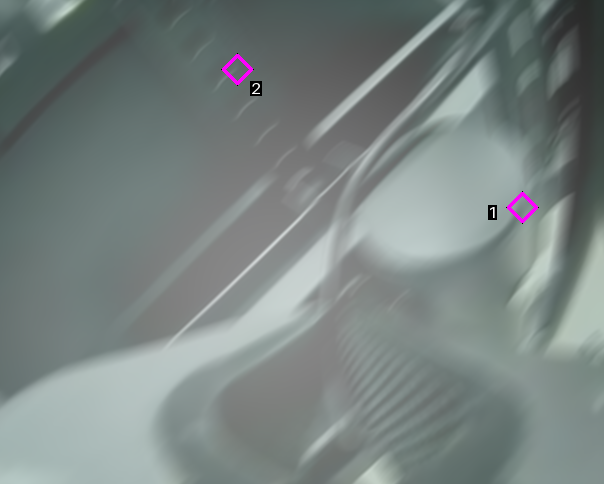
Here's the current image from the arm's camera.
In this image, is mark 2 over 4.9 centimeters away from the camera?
Yes.
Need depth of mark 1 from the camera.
About 5.7 centimeters.
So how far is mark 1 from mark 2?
About 11.4 centimeters, straight-line.
